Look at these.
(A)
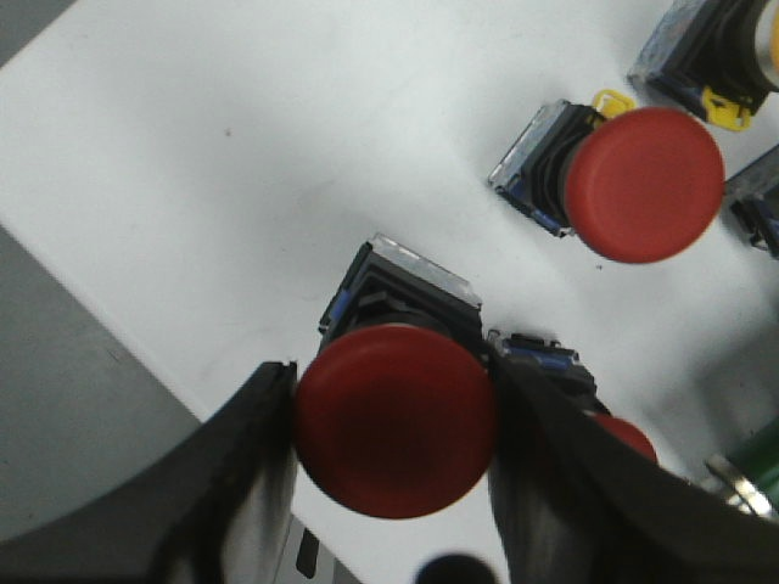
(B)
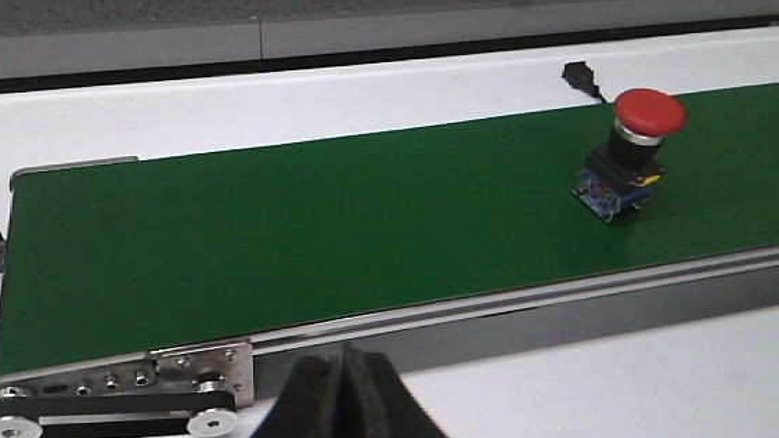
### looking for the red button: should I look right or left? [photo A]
Right.

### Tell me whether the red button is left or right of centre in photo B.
Right.

